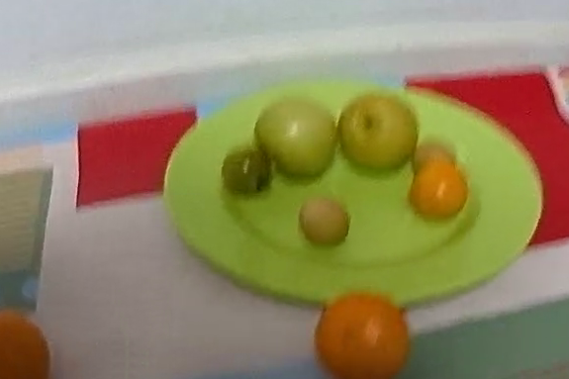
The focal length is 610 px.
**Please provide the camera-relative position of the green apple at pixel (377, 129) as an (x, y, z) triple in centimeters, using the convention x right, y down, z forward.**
(4.1, -5.6, 34.9)

